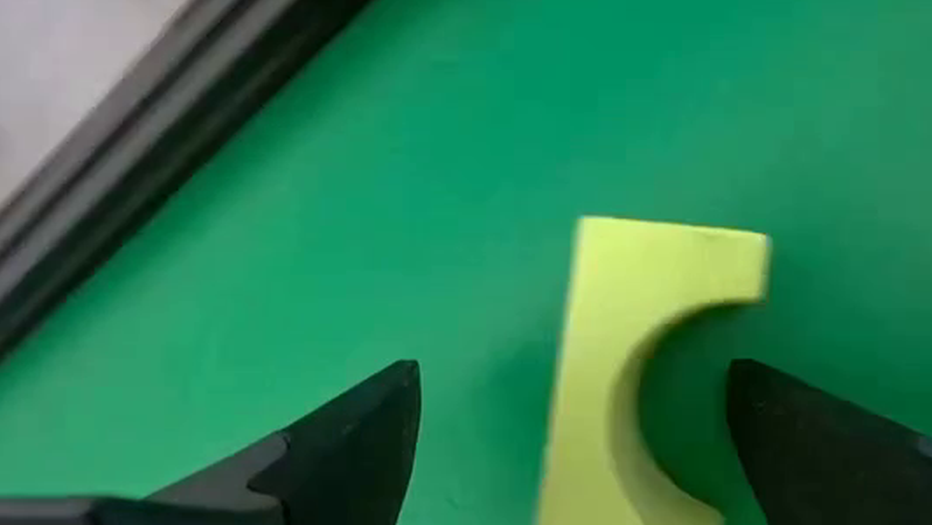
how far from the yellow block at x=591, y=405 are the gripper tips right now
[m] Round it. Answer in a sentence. I'd put it at 0.02 metres.
